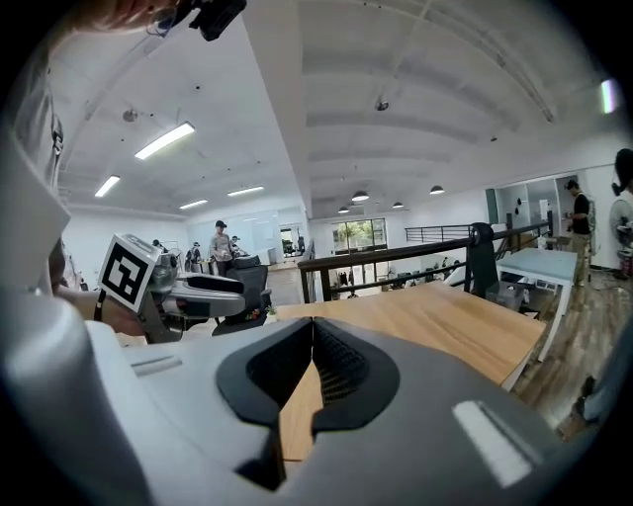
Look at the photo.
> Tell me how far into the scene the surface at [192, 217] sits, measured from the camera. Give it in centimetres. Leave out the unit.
518.8
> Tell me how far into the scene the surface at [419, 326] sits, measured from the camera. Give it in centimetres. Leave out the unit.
52.7
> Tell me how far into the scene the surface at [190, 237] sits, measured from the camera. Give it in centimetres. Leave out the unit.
521.1
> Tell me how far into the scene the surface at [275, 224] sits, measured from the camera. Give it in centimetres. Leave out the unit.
540.7
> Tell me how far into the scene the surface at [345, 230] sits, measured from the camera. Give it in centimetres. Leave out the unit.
735.5
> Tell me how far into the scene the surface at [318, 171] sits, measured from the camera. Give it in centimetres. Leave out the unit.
508.7
